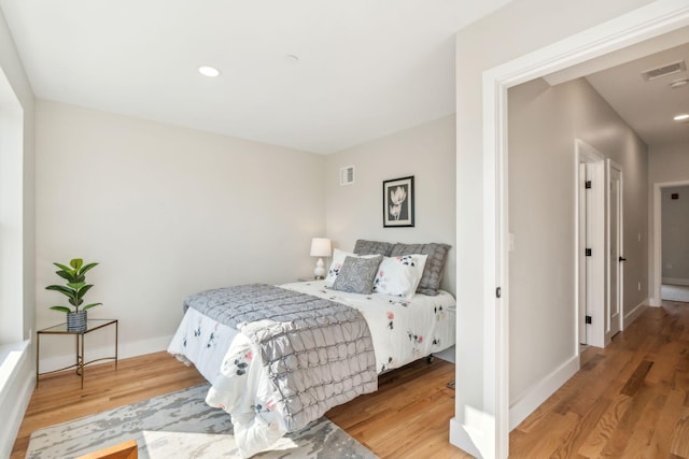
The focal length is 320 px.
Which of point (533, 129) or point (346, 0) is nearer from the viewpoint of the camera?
point (346, 0)

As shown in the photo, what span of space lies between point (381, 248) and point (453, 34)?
7.59ft

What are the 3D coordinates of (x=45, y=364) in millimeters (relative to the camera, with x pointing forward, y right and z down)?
(2828, -2602, 1181)

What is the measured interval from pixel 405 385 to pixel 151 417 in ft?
6.03

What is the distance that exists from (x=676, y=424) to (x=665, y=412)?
0.48ft

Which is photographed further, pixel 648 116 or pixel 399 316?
pixel 648 116

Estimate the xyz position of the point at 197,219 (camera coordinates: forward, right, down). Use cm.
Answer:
(367, -166, -11)

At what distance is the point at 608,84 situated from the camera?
2961mm

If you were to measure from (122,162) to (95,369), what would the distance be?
6.41 ft

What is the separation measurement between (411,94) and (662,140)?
173 inches

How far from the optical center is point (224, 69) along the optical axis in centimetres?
235

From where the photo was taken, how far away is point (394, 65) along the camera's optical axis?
231 cm

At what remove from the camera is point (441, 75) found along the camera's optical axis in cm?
247

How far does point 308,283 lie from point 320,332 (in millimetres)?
1677

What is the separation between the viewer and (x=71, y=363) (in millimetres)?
2955

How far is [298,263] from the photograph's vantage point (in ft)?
15.0

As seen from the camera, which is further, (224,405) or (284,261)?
(284,261)

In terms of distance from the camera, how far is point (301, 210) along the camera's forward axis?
182 inches

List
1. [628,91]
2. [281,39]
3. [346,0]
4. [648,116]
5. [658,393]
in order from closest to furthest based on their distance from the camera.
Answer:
1. [346,0]
2. [281,39]
3. [658,393]
4. [628,91]
5. [648,116]

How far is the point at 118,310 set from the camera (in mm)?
3182

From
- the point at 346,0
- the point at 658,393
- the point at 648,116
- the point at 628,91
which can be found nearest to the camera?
the point at 346,0

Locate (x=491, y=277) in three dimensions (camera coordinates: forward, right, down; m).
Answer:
(1.69, 0.77, 0.25)

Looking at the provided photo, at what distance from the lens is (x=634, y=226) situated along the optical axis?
4312 mm
